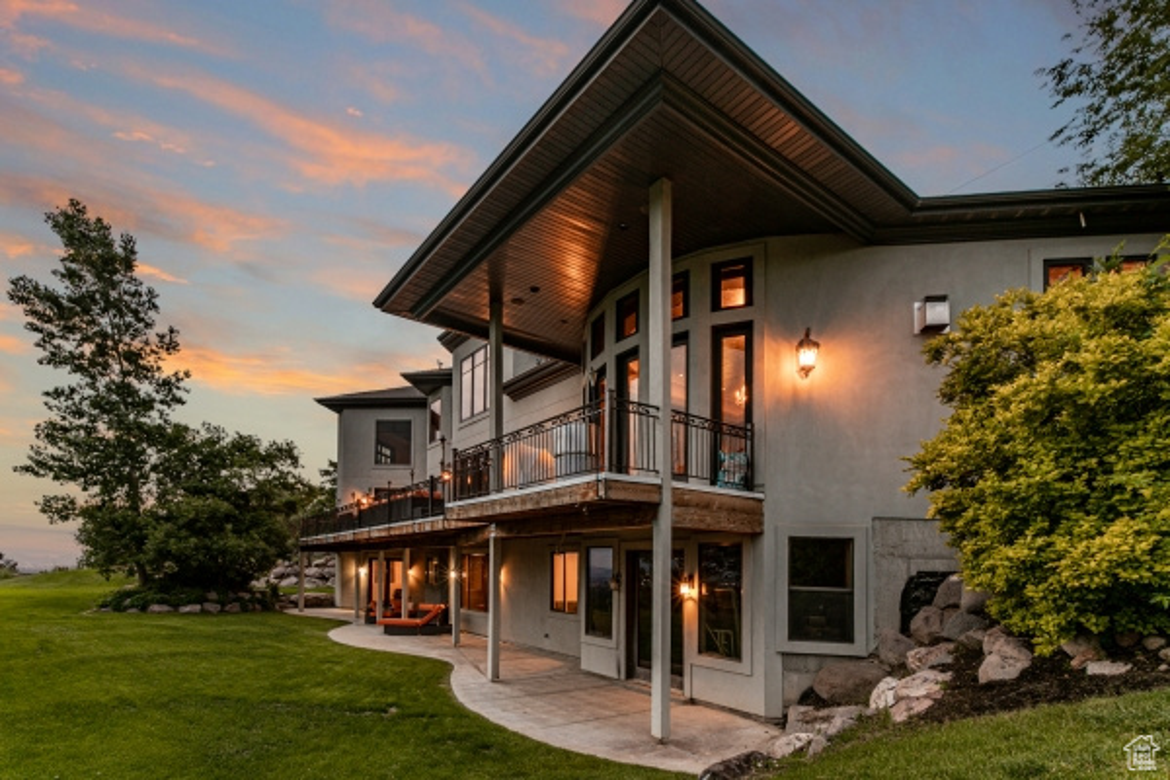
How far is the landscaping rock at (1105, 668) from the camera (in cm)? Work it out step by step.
Opposite edges: (1084, 666), (1131, 669)
Physical span ≈ 37.2 cm
Span in the image = √((1131 - 1084)² + (669 - 666)²) = 47 px
Focal length ≈ 690 px
Depth = focal length · physical span / span in the image = 690 · 37.2 / 47 = 546.1 cm
